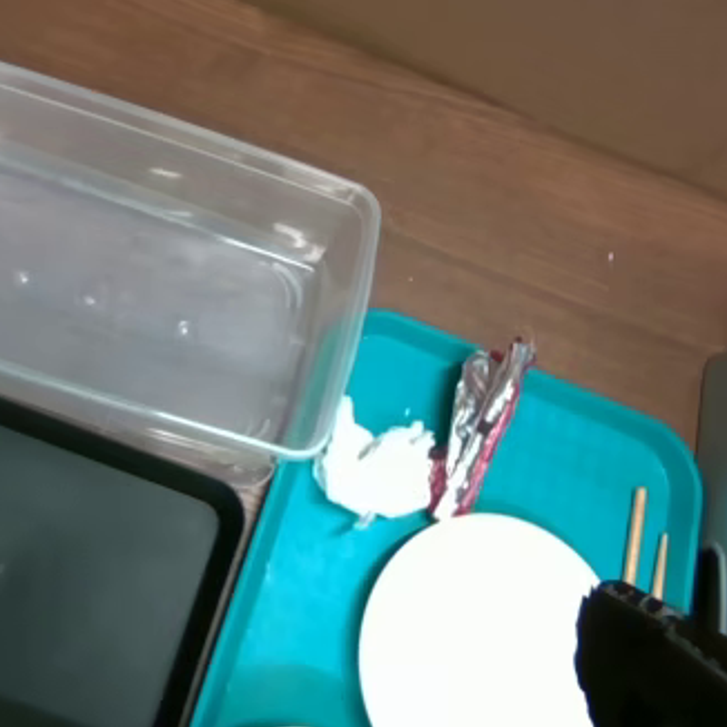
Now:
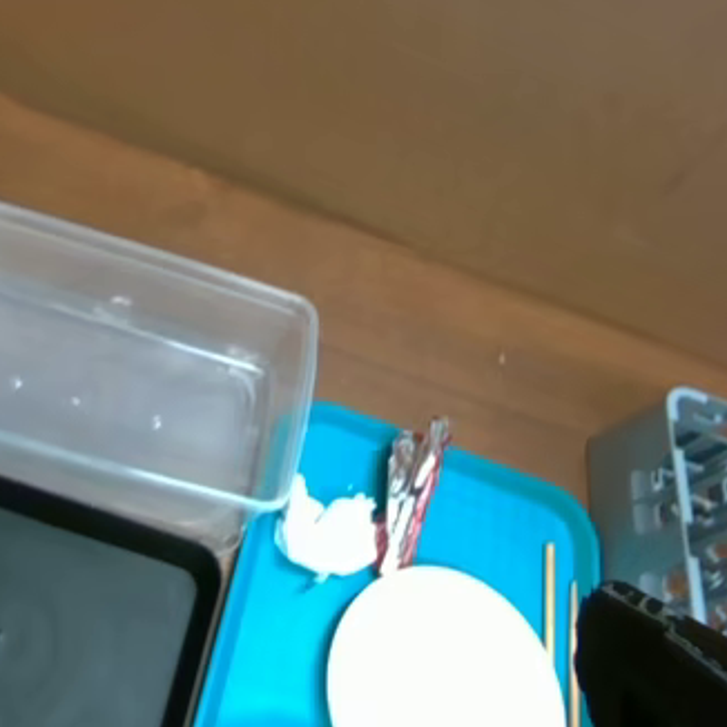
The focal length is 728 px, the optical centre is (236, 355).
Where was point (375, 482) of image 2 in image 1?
[438, 409]
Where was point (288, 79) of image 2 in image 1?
out of view
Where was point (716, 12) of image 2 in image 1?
out of view
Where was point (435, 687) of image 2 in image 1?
[485, 648]
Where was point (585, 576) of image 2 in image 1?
[681, 528]
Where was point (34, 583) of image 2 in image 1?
[36, 511]
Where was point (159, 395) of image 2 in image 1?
[188, 295]
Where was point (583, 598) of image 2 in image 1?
[674, 555]
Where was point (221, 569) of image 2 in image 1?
[246, 510]
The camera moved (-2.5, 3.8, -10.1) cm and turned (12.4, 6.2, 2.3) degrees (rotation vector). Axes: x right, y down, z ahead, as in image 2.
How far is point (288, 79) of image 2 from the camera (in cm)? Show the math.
In image 1: out of view, so can't triangulate
Estimated depth ≈ 66.6 cm
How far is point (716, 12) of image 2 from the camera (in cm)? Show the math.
In image 1: out of view, so can't triangulate
Estimated depth ≈ 52.7 cm
